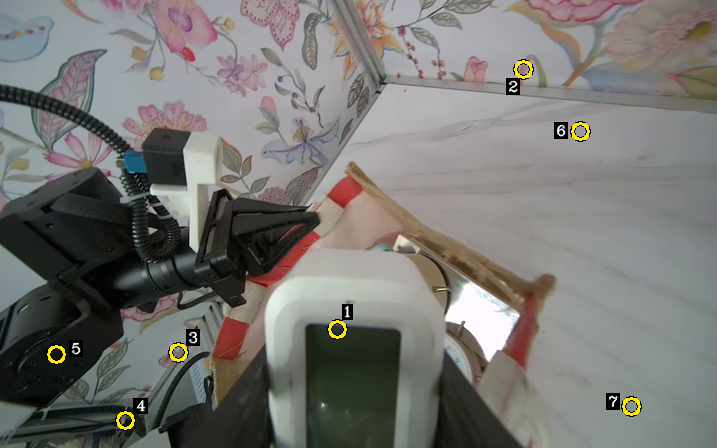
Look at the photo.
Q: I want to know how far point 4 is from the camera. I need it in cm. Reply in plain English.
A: In this image, the depth of point 4 is roughly 60.3 centimeters.
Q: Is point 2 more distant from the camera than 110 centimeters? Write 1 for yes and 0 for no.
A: 0
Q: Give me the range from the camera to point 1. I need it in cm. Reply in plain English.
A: In this image, the depth of point 1 is roughly 6.9 centimeters.
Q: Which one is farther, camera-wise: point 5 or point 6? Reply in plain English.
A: Of point 5 and point 6, the more remote from the camera is point 6.
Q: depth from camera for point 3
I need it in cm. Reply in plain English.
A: Judging by eye, point 3 is 65.6 centimeters from the camera.
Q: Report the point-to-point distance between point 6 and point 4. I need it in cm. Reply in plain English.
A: The segment joining point 6 and point 4 has a length of 108.6 centimeters.
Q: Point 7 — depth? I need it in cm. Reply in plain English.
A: The distance from the camera to point 7 is 25.3 centimeters.
